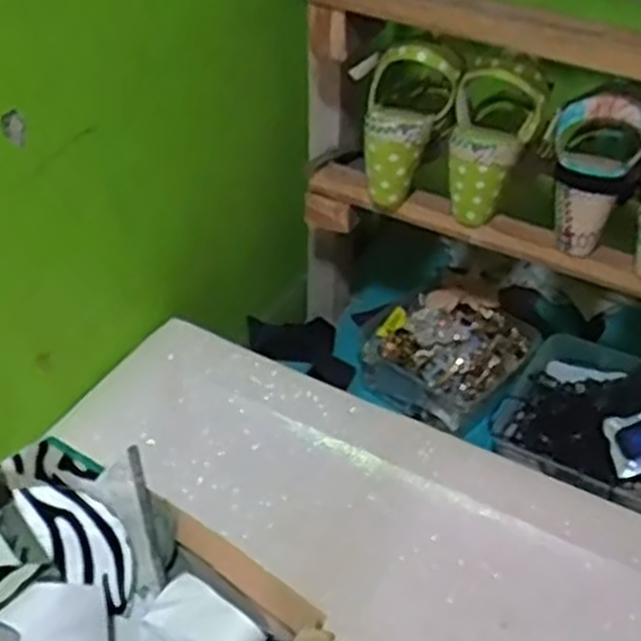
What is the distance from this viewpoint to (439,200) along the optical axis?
0.84 meters

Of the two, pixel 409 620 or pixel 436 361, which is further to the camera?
pixel 436 361

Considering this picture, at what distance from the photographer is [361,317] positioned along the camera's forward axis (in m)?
1.08

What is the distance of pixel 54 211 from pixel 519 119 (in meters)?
0.48

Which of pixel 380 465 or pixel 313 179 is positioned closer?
pixel 380 465

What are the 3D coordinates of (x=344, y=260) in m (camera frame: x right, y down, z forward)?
(0.029, -0.072, 1.052)

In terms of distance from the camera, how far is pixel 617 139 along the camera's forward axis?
2.791 feet

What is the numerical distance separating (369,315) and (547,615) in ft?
1.70

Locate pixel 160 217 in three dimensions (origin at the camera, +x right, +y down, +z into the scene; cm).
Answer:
(-15.1, -9.7, 83.0)

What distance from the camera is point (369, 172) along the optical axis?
81.3 centimetres

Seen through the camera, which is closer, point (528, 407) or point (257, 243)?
point (528, 407)

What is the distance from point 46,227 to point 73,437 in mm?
189

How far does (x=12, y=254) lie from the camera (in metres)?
0.64

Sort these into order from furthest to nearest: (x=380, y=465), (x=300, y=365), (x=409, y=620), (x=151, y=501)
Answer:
(x=300, y=365), (x=380, y=465), (x=409, y=620), (x=151, y=501)

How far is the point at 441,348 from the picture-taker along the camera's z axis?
94.1 centimetres

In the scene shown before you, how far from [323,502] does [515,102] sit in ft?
1.45

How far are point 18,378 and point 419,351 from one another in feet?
1.39

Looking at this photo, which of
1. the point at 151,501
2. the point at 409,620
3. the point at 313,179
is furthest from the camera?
the point at 313,179

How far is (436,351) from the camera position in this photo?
0.94 metres

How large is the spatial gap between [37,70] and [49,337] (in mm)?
211

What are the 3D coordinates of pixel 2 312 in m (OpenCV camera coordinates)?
(-0.236, -0.006, 0.654)

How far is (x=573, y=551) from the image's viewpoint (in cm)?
66.4

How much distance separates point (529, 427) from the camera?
0.85m
